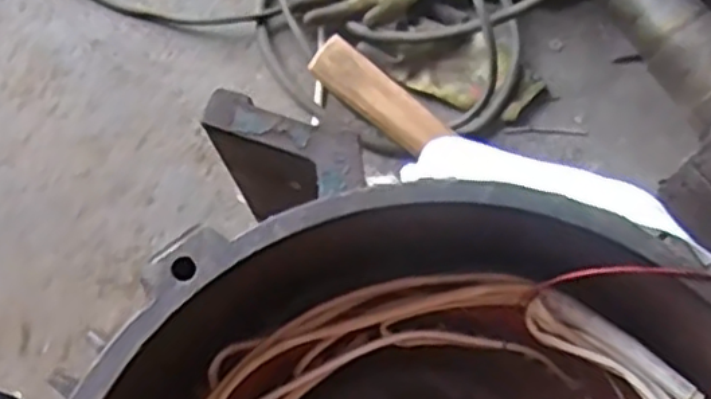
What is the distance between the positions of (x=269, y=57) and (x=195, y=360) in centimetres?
55.3

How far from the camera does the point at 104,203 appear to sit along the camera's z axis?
84.8 cm

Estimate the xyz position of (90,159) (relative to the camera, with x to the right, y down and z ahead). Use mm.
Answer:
(-279, -43, 861)

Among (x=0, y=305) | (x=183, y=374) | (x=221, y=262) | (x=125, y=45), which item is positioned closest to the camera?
(x=221, y=262)

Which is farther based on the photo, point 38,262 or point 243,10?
point 243,10

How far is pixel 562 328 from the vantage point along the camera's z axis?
40.6cm

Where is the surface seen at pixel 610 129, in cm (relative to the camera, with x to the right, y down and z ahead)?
(28.1, -7.7, 87.4)

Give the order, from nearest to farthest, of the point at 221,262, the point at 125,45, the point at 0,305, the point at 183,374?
1. the point at 221,262
2. the point at 183,374
3. the point at 0,305
4. the point at 125,45

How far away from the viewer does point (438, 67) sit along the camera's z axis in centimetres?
89.0

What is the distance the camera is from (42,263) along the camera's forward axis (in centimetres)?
82.4

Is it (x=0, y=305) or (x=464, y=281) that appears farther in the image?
(x=0, y=305)

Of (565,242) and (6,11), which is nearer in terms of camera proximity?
(565,242)

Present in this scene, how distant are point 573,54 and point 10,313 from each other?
2.161 ft

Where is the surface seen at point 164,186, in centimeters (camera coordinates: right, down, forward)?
(-20.1, -1.4, 85.7)

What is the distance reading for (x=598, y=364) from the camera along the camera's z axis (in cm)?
40.5

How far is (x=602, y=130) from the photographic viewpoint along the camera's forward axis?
873 millimetres

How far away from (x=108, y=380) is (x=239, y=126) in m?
0.162

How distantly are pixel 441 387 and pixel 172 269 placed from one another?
1.460ft

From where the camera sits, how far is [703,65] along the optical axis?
72.9 centimetres

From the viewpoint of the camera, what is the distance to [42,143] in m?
0.866

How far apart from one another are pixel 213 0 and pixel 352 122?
21.8 centimetres

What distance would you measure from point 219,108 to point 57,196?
471 mm

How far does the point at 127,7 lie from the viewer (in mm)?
923
